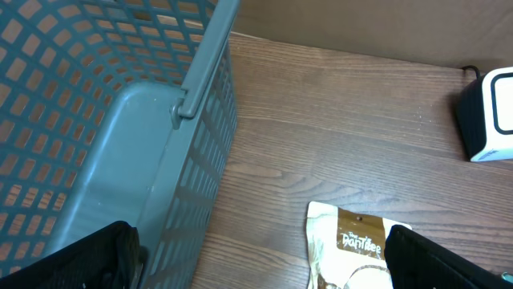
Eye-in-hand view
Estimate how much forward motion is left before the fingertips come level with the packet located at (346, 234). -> approximately 0.205 m
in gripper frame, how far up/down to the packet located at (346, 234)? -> 0.203 m down
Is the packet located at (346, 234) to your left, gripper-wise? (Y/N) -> N
